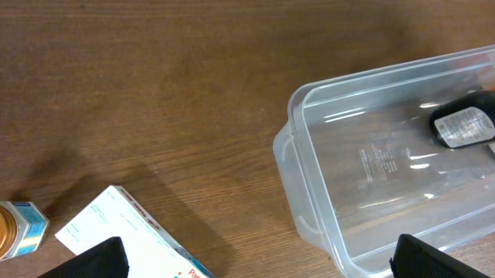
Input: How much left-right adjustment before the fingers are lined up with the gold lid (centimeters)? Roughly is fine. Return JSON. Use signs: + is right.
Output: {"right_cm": -16}
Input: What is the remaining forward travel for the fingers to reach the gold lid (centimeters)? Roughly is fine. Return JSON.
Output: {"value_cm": 6}
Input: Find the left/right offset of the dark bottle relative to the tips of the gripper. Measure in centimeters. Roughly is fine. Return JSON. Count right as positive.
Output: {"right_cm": 20}
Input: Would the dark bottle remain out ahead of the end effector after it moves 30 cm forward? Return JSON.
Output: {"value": false}
